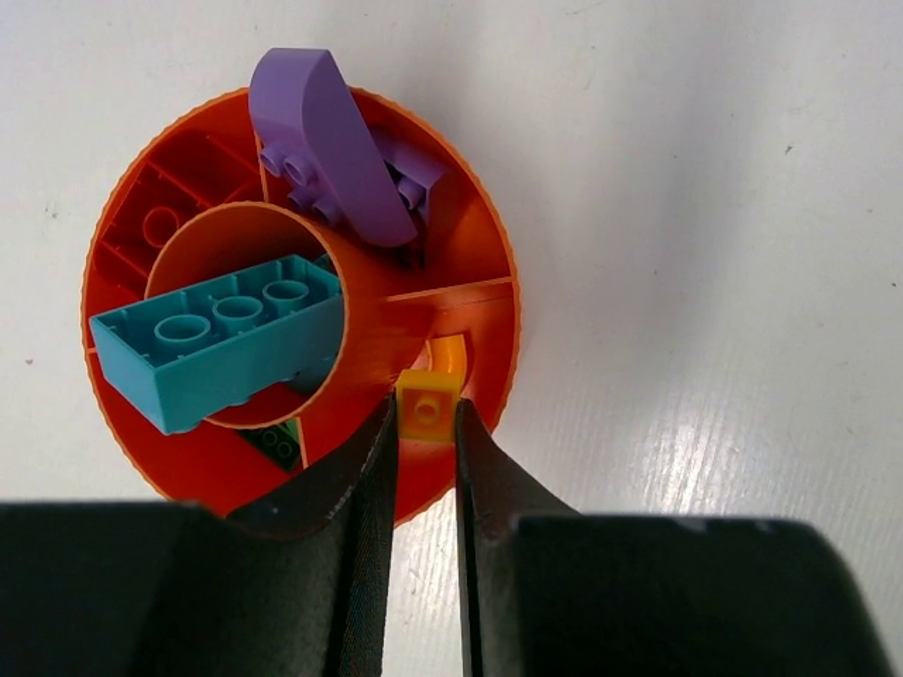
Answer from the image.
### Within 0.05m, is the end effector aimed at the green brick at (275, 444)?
No.

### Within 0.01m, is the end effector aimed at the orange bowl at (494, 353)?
No.

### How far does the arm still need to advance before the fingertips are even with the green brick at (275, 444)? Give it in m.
About 0.031m, forward only.

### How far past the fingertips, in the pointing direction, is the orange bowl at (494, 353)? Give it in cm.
Something like 3.4cm.

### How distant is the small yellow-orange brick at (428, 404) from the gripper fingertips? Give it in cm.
0.5cm from the fingertips.

